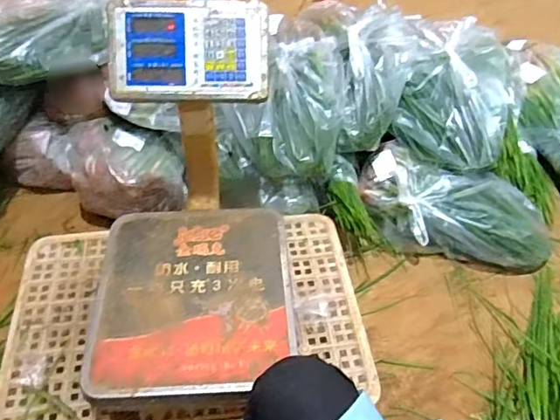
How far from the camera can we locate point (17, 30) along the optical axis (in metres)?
1.080

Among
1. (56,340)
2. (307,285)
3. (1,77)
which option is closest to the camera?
(56,340)

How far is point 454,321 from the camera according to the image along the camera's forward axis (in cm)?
106.2

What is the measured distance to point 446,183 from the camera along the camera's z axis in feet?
3.686

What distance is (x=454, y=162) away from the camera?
1.172 meters

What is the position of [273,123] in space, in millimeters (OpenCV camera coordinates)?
(-13, -180, 1066)

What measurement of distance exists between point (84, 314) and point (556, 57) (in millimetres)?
1351

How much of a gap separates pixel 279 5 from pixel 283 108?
3.762 feet

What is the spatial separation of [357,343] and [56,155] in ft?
2.741

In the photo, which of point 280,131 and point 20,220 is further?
point 20,220

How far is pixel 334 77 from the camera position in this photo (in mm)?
1142

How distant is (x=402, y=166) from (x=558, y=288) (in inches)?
16.73

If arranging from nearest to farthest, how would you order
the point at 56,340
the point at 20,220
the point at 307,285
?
the point at 56,340 → the point at 307,285 → the point at 20,220

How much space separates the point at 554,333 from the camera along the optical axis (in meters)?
1.035

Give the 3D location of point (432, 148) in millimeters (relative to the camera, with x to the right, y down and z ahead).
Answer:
(350, -142, 1177)

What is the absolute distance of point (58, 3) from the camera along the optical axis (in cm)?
111.5

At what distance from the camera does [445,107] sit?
1201mm

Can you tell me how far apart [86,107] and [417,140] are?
2.587ft

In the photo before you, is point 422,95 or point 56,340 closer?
point 56,340

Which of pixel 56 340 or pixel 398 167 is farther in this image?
pixel 398 167

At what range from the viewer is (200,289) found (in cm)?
77.8

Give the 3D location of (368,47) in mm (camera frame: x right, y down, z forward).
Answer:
(201, -370, 1173)

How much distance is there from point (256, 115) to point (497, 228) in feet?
1.871
